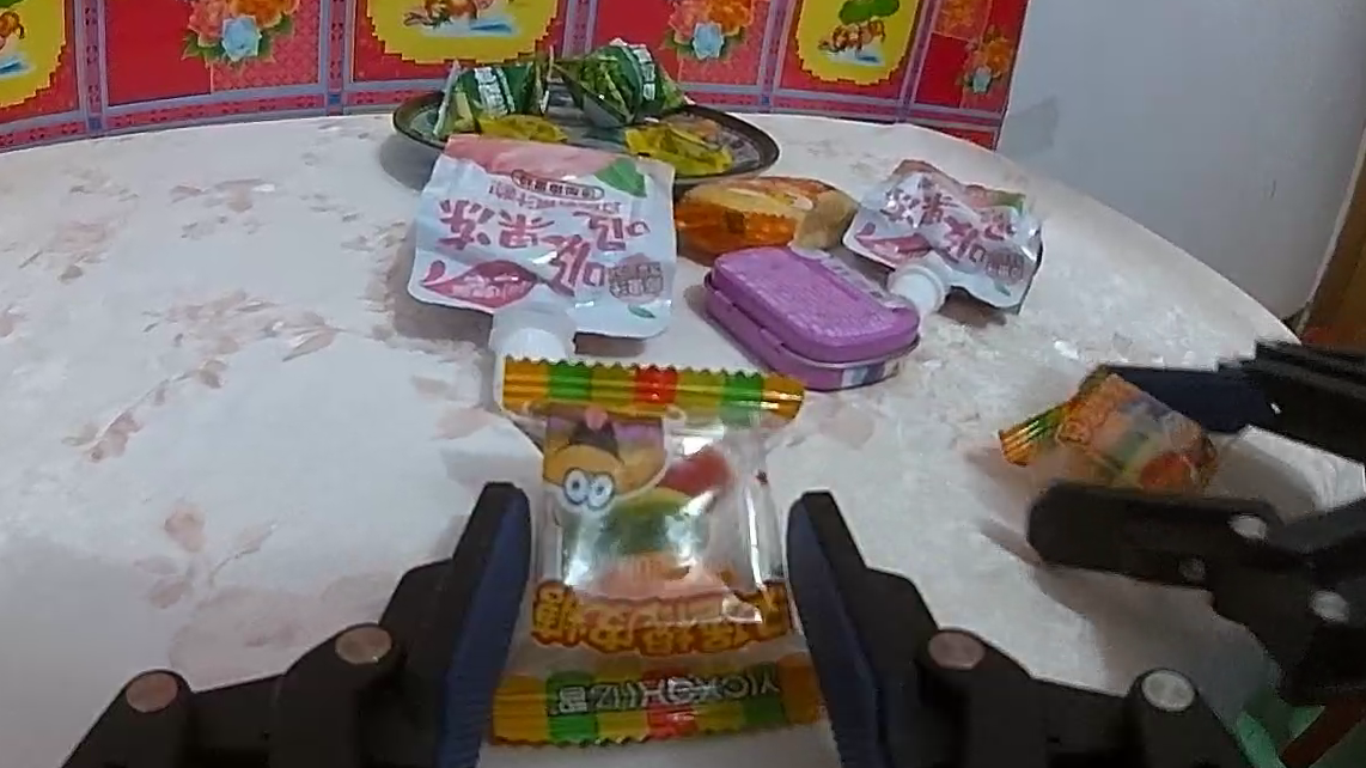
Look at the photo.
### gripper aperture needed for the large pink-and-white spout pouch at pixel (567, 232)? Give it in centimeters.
Looks like 6.8 centimeters.

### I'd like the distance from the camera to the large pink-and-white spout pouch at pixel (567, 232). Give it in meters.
0.187 meters, roughly.

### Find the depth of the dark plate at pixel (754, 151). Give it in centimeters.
Close to 33.2 centimeters.

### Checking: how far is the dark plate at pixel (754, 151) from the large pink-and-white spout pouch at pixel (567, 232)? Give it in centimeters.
That's roughly 16.9 centimeters.

